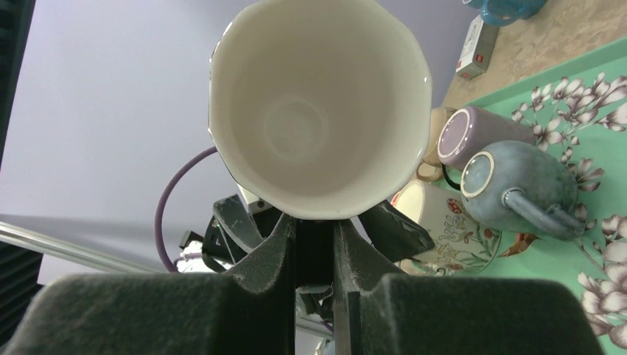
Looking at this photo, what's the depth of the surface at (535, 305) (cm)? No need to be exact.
~3 centimeters.
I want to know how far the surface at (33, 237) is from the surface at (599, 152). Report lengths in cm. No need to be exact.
~109 centimeters.
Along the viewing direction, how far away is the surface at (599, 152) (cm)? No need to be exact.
~31 centimeters.
